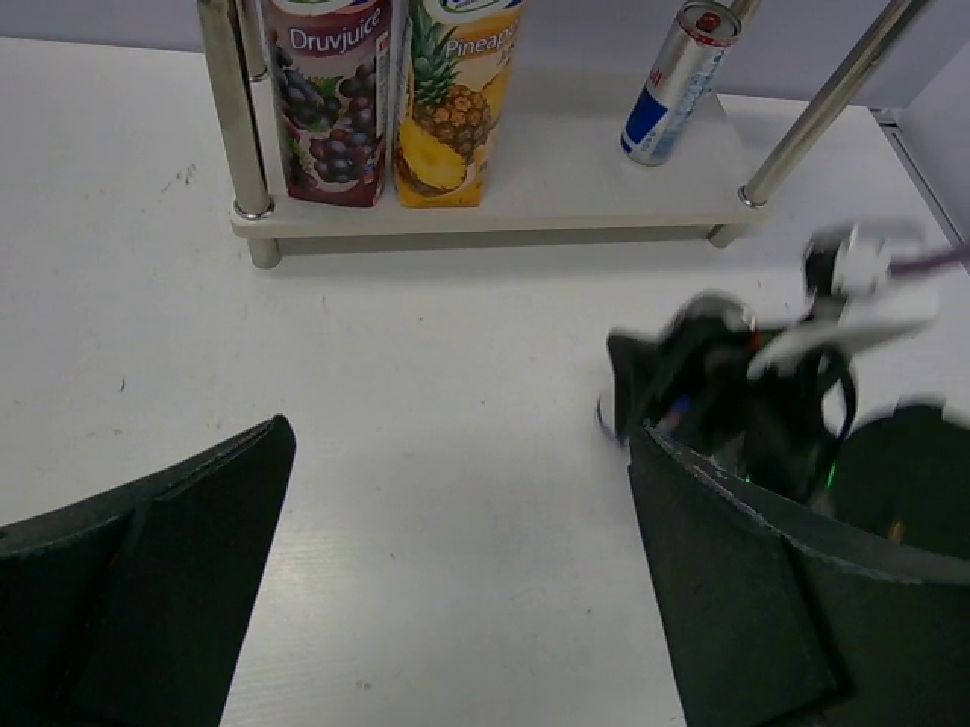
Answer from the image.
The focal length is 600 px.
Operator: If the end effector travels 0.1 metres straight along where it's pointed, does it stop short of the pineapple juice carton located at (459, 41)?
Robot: Yes
